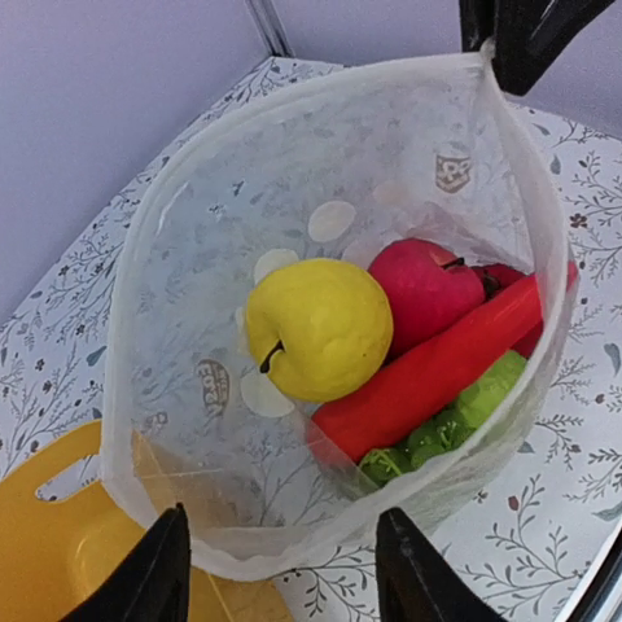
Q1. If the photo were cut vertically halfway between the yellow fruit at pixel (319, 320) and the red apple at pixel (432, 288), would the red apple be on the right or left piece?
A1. right

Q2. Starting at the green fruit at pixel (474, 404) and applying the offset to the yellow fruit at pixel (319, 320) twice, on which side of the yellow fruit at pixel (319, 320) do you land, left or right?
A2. left

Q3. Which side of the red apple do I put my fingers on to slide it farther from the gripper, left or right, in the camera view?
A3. left

